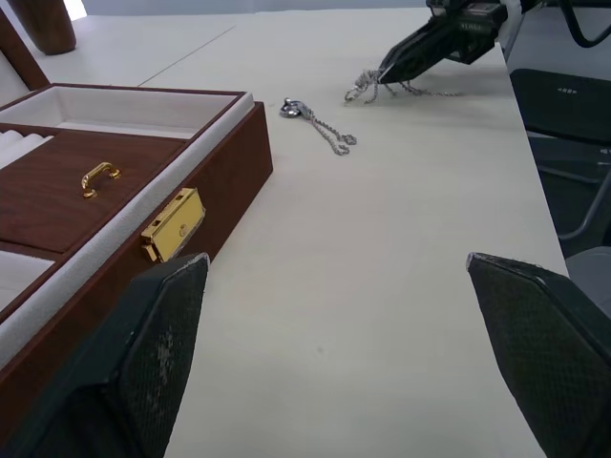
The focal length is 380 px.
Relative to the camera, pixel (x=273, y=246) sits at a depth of 20.8 cm.
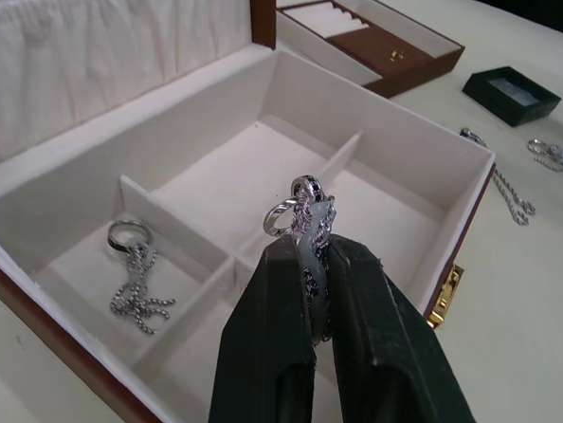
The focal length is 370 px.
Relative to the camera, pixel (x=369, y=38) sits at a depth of 38.5 cm.
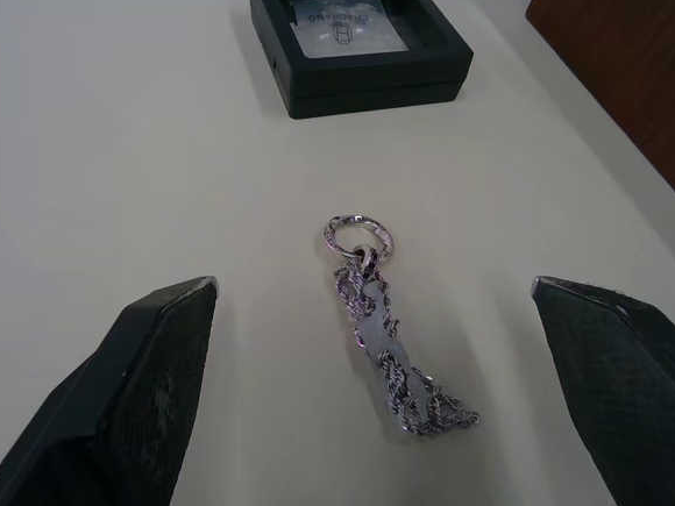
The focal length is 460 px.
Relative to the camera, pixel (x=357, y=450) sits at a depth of 10.2 cm.
